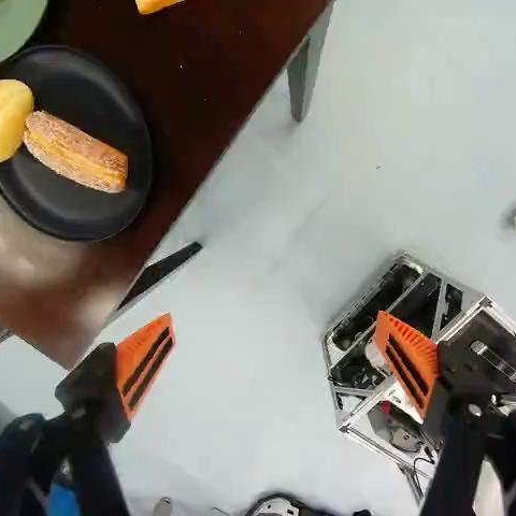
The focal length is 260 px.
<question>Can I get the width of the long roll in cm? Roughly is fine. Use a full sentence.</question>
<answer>A grasp on the long roll requires a jaw opening of about 6 centimetres.</answer>
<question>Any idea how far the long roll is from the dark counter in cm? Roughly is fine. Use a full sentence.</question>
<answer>The distance from the long roll to the dark counter is 20 centimetres.</answer>
